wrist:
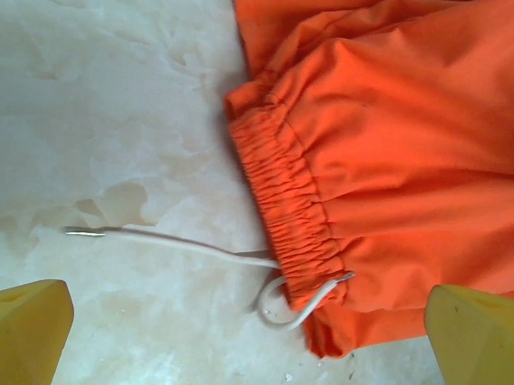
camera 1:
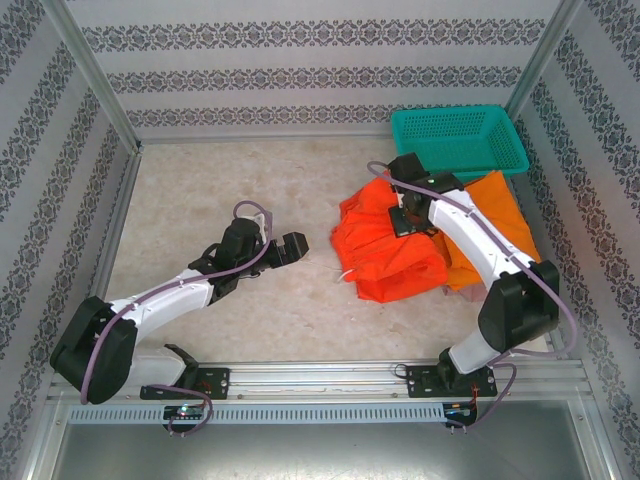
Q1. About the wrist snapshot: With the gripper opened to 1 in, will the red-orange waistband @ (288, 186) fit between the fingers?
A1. no

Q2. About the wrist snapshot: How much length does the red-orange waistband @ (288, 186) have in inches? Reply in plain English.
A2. The longest side of the red-orange waistband @ (288, 186) is approximately 5.8 in.

